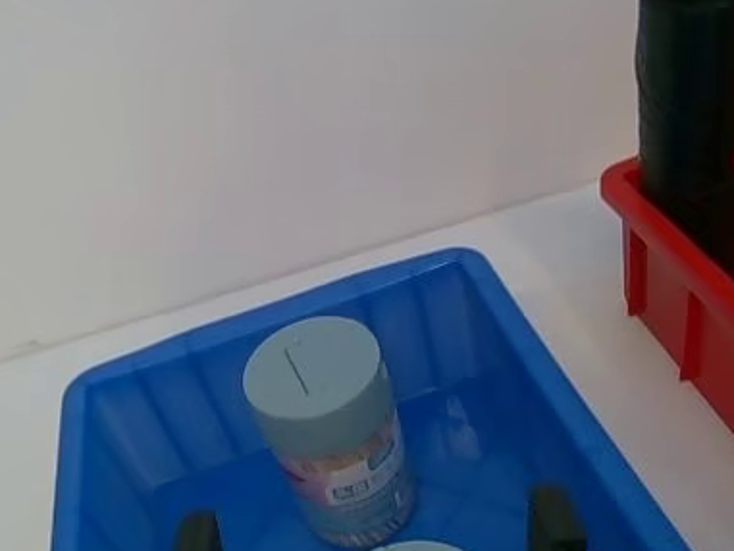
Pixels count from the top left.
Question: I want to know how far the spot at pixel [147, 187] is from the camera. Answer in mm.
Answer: 392 millimetres

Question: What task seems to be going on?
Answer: The gripper seems to be picking up or placing a lidded jar in a blue bin.

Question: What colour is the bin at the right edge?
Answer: Red

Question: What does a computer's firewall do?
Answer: Filters network traffic

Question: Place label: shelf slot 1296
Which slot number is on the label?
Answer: The label gives shelf slot 1296.

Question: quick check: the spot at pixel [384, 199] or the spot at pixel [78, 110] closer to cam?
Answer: The spot at pixel [78, 110]

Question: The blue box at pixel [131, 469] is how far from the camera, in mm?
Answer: 303 millimetres

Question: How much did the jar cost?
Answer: Can't tell from the photo.

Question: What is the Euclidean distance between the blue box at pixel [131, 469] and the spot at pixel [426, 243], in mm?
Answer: 210 millimetres

